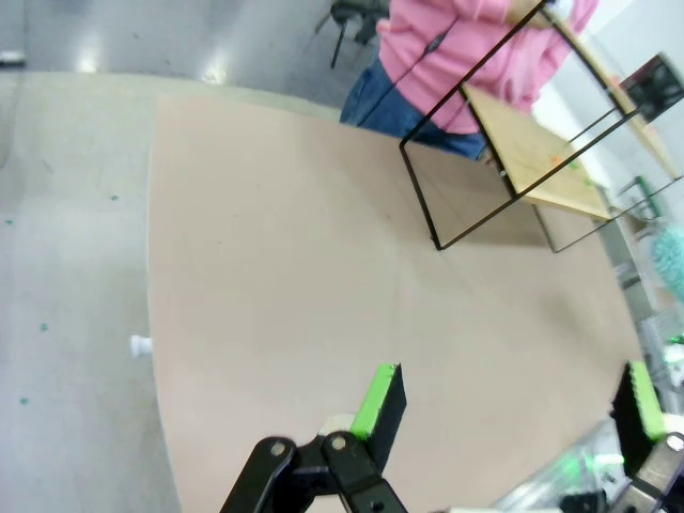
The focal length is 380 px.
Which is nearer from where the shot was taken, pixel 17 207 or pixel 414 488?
pixel 414 488

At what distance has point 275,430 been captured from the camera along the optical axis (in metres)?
0.377

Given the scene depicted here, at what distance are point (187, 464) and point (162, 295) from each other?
0.168m

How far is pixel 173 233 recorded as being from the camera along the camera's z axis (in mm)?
402

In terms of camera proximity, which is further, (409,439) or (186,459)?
(409,439)

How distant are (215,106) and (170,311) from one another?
0.356 metres

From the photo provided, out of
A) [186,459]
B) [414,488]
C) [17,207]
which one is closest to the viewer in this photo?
[186,459]

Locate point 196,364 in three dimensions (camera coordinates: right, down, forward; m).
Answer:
(-0.151, 0.087, 0.353)

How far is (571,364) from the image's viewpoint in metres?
0.770

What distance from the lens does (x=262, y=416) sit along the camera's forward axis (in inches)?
14.90

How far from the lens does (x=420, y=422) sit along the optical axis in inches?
19.46

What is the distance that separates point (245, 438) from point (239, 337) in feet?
0.362

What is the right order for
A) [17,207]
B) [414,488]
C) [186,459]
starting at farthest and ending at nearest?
[17,207] → [414,488] → [186,459]

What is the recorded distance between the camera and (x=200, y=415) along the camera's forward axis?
0.331 metres

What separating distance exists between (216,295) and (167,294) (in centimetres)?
5.9

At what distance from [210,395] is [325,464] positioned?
29.3 cm

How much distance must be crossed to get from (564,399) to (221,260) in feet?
2.357

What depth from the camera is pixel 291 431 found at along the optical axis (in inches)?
15.27

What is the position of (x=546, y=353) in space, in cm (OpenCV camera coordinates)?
(41.8, 16.2, 73.6)

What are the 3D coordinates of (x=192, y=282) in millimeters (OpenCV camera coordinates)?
(-169, 6, 393)

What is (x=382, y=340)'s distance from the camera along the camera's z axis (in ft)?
1.754

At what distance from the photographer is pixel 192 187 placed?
448mm
